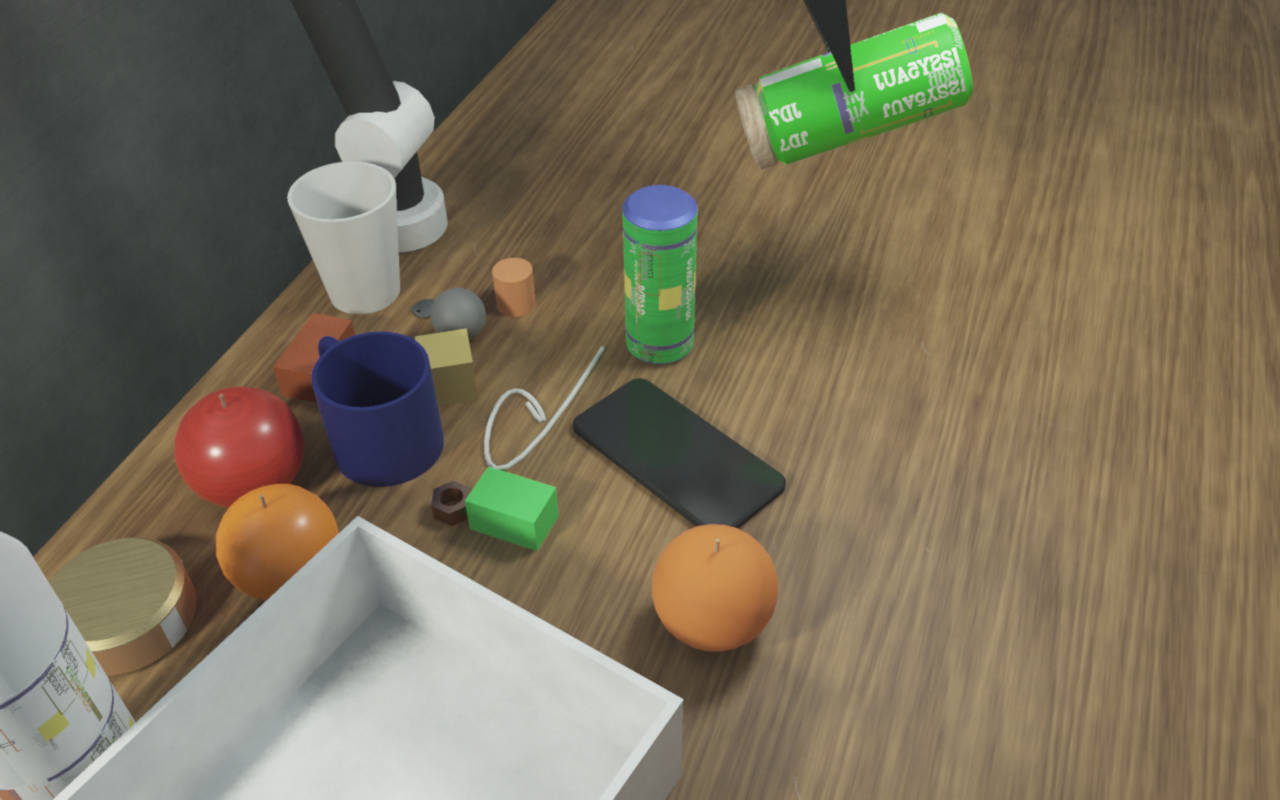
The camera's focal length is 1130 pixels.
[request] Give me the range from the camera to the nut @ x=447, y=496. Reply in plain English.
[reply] The z-distance from the camera to the nut @ x=447, y=496 is 77.7 cm.
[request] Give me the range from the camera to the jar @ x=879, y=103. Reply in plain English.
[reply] The z-distance from the camera to the jar @ x=879, y=103 is 76.4 cm.
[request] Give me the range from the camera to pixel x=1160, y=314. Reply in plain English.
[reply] The z-distance from the camera to pixel x=1160, y=314 is 91.5 cm.
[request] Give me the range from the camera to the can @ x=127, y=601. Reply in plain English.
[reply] The z-distance from the camera to the can @ x=127, y=601 is 68.2 cm.
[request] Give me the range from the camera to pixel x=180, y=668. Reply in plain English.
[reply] The z-distance from the camera to pixel x=180, y=668 is 68.8 cm.
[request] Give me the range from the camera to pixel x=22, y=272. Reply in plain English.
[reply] The z-distance from the camera to pixel x=22, y=272 is 107.9 cm.
